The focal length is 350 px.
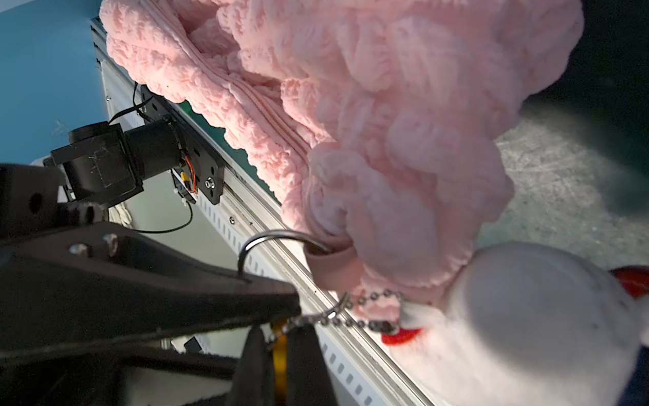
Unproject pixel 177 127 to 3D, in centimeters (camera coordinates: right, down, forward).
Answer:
(-18.9, -9.0, 40.8)

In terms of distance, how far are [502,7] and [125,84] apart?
0.593 metres

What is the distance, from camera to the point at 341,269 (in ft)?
0.327

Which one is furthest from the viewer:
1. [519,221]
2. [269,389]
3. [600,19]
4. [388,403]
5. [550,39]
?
[388,403]

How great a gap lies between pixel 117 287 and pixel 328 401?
0.197 feet

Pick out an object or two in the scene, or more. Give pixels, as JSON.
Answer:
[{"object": "metal ring", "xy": [276, 240]}, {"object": "bead chain", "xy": [362, 309]}]

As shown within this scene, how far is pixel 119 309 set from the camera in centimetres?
8.8

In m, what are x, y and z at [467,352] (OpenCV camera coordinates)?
(0.039, 0.039, 0.115)

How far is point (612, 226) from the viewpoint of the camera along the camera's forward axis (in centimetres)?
17.5

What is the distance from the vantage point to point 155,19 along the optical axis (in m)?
0.186

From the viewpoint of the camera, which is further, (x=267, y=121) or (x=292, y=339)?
(x=267, y=121)

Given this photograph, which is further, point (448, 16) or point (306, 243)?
point (306, 243)

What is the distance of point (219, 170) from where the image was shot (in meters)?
0.382

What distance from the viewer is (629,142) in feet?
0.519

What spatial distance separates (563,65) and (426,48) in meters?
0.052

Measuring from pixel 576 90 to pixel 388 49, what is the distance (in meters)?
0.112

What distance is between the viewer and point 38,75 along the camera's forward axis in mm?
543

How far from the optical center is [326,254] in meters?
0.110
